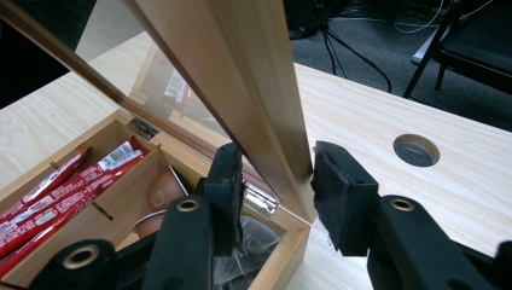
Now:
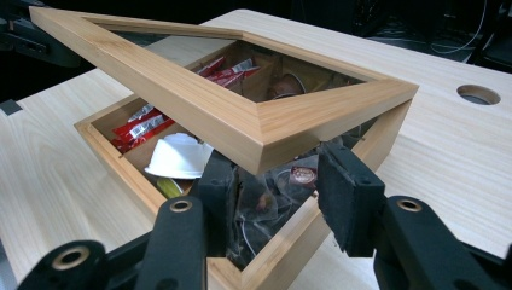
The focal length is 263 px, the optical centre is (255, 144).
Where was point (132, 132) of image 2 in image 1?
out of view
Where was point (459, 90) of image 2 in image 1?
[397, 140]
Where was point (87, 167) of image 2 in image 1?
out of view
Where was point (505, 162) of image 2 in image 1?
hidden
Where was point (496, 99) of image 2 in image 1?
[436, 154]
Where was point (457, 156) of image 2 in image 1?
hidden
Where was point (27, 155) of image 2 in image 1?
out of view
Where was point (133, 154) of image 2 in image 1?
out of view
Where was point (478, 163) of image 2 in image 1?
hidden
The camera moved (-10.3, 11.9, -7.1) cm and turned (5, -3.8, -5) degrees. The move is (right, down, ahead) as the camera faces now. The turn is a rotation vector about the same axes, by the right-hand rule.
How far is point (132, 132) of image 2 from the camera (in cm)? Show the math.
In image 1: out of view, so can't triangulate
Depth ~ 23.5 cm
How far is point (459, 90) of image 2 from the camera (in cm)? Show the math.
In image 1: (397, 140)
Lens distortion: small
Without the rotation = (397, 140) rotated by (-5, 3.8, 5) degrees = (420, 177)
Disparity in y = 177 - 90 = 87 px
Pixels from centre = 177 - 144 = 33 px
Depth = (focal length * move down - pixels from centre * move ahead) / disparity = (263 * 11.9 - 33 * (-7.1)) / 87 = (3129.7 - (-234.3)) / 87 = 3364 / 87 = 38.7 cm
